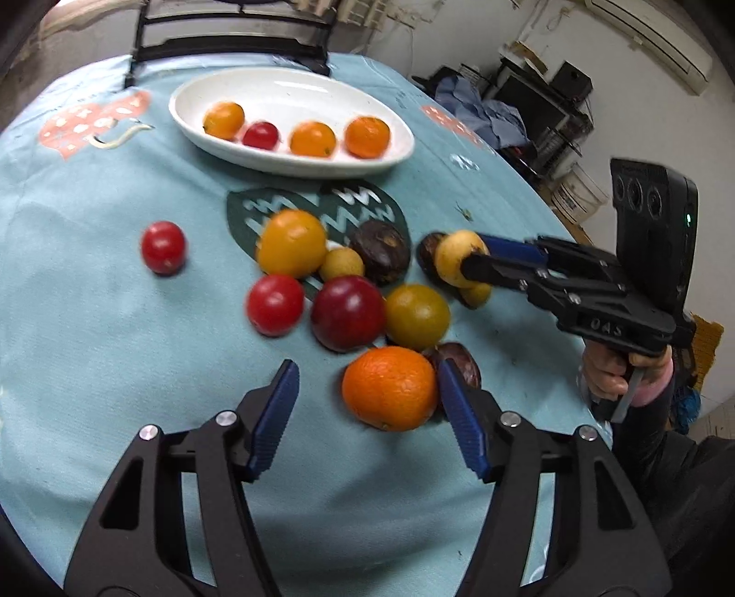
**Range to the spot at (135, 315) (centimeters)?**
10.9

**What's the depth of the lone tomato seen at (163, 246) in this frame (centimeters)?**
11.7

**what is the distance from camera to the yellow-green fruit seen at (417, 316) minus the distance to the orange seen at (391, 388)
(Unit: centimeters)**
3.5

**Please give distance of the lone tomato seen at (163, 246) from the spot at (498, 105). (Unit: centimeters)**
152.4

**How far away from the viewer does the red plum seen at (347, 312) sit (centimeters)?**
12.8

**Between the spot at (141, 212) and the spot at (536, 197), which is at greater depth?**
spot at (536, 197)

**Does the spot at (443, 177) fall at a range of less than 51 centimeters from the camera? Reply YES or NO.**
YES

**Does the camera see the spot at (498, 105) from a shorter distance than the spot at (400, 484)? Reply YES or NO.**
NO

